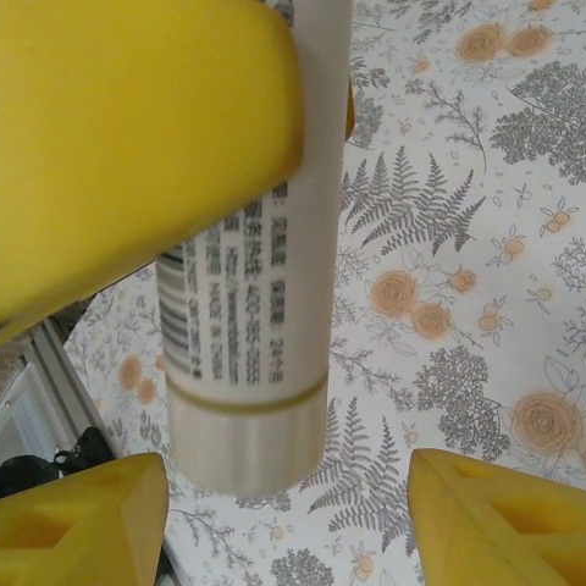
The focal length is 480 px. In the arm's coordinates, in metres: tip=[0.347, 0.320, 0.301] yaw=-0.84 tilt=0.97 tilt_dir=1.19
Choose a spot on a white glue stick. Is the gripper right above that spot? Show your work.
White glue stick: at (247, 287)
Spot straight below the gripper: (287, 474)
Error right in the picture ≈ 0.024 m (as if seen from straight overhead; perspective puts the point's pixel left of the landing spot)
Error up in the picture ≈ 0.019 m
Picture right, in the arm's axes = (cos(yaw), sin(yaw)) = (cos(-0.84), sin(-0.84)) = (0.667, -0.745)
Picture up, in the arm's axes = (-sin(yaw), cos(yaw)) = (0.745, 0.667)
Move = error right × picture right + error up × picture up = 0.024 × (0.667, -0.745) + 0.019 × (0.745, 0.667) = (0.030, -0.005) m
Target = tip + move = (0.347, 0.320) + (0.030, -0.005) = (0.377, 0.315) m
Length of the move = √(0.030² + (-0.005)²) = 0.030 m
Lined up (within 0.02 m)? 0.030 ≥ 0.02, so no
